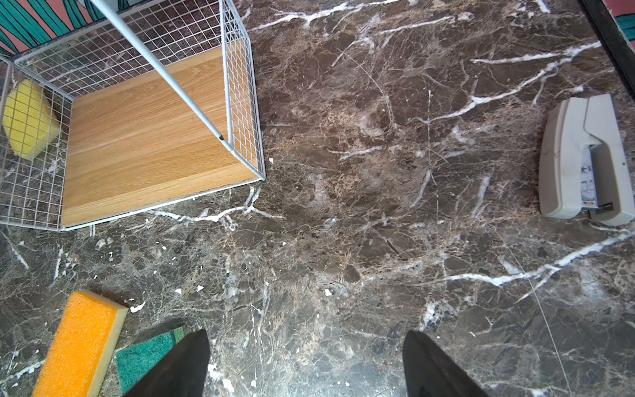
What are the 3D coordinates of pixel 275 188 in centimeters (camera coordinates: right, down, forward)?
(-5.1, -1.0, 29.1)

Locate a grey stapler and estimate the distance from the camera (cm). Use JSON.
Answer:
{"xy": [585, 161], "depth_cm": 22.4}

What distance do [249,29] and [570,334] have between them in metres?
0.48

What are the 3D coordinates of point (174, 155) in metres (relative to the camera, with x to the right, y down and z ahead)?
(-0.187, -0.052, 0.309)

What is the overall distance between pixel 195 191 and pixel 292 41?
0.749ft

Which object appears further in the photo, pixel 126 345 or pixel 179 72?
pixel 179 72

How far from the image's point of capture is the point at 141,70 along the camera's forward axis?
0.37 metres

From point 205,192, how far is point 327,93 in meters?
0.19

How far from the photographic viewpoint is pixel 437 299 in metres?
0.24

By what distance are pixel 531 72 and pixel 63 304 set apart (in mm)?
619

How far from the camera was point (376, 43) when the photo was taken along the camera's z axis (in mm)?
316

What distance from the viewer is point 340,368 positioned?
23.7 cm

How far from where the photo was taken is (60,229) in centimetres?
31.4

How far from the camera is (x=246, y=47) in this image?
0.33 meters

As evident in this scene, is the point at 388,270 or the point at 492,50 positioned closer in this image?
the point at 388,270

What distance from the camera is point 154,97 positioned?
337 mm

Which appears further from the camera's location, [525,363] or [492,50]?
[492,50]

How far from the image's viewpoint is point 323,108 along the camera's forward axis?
1.004 ft
